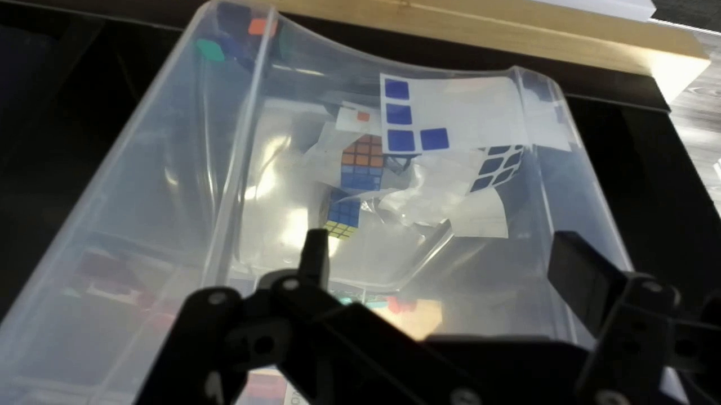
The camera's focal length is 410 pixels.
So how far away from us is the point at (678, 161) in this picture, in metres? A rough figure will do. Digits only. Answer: 0.27
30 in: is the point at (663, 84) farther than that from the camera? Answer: No
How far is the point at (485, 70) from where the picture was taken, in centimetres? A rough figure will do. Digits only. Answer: 29
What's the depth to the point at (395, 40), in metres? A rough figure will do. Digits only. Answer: 0.29
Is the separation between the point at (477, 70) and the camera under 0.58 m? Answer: Yes
